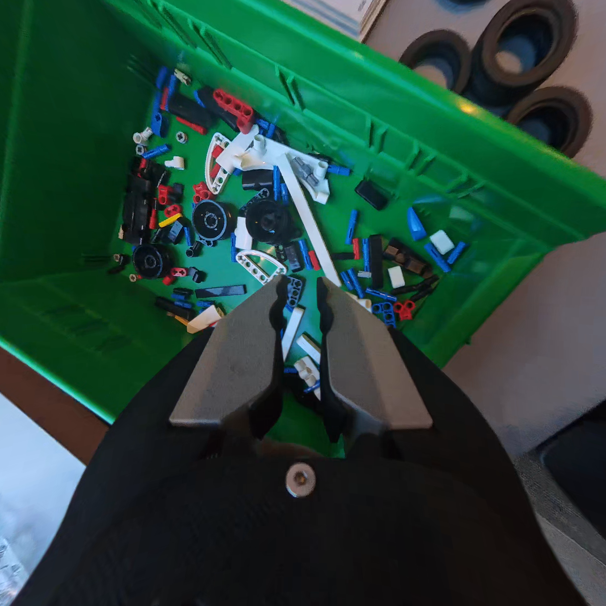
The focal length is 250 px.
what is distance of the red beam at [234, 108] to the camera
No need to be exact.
0.18 m
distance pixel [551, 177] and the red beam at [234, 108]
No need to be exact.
0.18 m
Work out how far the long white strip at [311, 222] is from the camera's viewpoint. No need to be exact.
0.18 m
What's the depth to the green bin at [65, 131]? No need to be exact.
0.17 m
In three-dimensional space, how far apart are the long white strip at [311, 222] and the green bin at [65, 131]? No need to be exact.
0.17 m
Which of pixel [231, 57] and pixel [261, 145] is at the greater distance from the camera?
pixel [261, 145]
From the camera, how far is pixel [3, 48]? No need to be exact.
0.13 m
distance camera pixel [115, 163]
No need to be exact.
0.20 m
